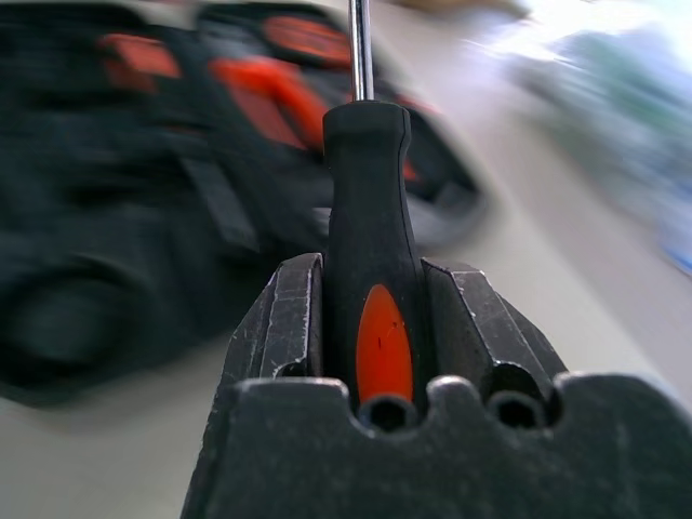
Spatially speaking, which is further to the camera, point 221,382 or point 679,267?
point 679,267

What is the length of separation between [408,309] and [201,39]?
0.27 m

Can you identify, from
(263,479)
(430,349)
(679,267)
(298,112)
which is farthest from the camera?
(679,267)

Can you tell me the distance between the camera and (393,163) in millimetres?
105

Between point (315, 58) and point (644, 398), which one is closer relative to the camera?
point (644, 398)

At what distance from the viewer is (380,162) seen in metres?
0.10

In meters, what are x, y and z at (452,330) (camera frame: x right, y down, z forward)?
(0.020, 0.013, 0.076)

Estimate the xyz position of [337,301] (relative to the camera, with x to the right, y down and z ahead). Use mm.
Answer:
(0, 9, 92)

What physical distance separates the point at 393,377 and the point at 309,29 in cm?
32.5

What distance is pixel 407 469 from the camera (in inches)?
2.13

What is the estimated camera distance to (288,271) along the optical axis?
3.65 inches

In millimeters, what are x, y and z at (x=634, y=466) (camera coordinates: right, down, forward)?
(36, 25, 51)

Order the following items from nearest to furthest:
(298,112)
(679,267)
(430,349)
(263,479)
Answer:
(263,479) → (430,349) → (298,112) → (679,267)

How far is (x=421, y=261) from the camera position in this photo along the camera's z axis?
10.3 centimetres

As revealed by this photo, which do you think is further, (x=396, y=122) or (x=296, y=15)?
(x=296, y=15)

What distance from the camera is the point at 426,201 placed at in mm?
271

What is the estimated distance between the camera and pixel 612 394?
0.06 meters

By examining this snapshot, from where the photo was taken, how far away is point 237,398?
0.200 feet

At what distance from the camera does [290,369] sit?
61 mm

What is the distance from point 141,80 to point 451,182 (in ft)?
0.66

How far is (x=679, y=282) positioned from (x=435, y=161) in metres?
0.24

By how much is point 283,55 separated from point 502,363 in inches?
11.48

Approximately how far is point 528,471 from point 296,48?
0.32 metres
